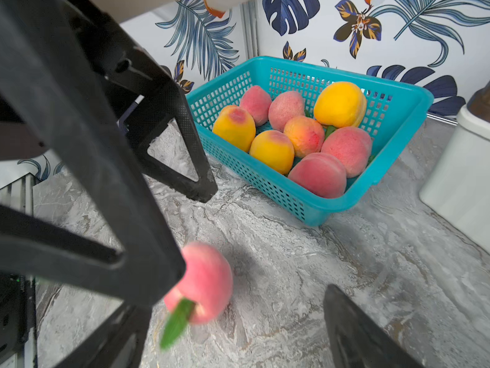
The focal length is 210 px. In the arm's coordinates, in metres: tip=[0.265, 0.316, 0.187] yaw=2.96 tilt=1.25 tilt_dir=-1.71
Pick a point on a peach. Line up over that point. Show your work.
Peach: pixel (205, 284)
Where the gripper would land: (263, 357)
Error right in the picture ≈ -0.047 m
Error up in the picture ≈ 0.043 m
Picture right, in the arm's axes = (cos(yaw), sin(yaw)) = (cos(2.96), sin(2.96)) = (-0.984, 0.181)
Picture up, in the arm's axes = (-sin(yaw), cos(yaw)) = (-0.181, -0.984)
Move = error right · picture right + error up · picture up = -0.047 · (-0.984, 0.181) + 0.043 · (-0.181, -0.984) = (0.038, -0.051) m
Goal = tip + move = (0.265, 0.316) + (0.038, -0.051) = (0.303, 0.265) m
Distance to move = √(0.038² + (-0.051)²) = 0.064 m
Lined up already (within 0.02 m)? 0.064 ≥ 0.02, so no
